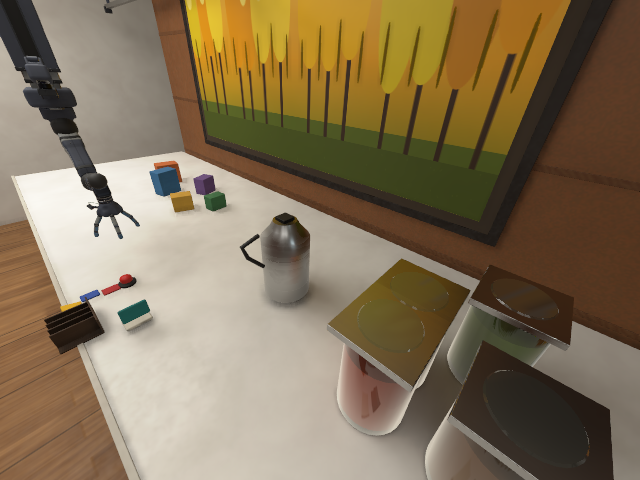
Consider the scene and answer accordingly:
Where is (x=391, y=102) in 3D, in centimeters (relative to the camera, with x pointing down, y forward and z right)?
(-75.6, 144.2, 39.3)

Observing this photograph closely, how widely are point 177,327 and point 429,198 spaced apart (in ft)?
4.672

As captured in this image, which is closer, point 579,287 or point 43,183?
point 579,287

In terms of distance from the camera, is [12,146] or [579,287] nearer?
[579,287]

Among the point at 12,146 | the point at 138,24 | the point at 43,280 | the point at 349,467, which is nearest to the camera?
the point at 349,467

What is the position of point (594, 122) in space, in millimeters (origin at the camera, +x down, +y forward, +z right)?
(-444, 991, 1037)

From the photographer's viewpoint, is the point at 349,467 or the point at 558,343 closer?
the point at 558,343

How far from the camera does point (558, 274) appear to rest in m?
1.243

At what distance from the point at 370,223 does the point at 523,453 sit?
4.904ft

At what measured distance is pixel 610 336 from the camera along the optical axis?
119.8cm

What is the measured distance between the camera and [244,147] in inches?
99.94

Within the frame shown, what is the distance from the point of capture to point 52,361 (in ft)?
6.268

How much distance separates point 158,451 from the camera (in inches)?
29.48

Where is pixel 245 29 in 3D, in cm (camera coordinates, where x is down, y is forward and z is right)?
(-156.9, 195.6, -55.5)

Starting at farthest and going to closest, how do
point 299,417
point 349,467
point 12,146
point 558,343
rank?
1. point 12,146
2. point 299,417
3. point 349,467
4. point 558,343

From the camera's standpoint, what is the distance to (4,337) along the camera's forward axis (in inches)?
81.02

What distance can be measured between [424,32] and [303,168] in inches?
45.15

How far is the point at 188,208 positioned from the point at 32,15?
1.170 metres

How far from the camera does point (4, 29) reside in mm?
1111

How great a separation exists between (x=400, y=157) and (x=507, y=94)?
54.4 centimetres

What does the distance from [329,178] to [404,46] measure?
2.945 ft

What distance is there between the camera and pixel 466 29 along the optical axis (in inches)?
44.08

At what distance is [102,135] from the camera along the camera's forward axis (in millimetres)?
3841
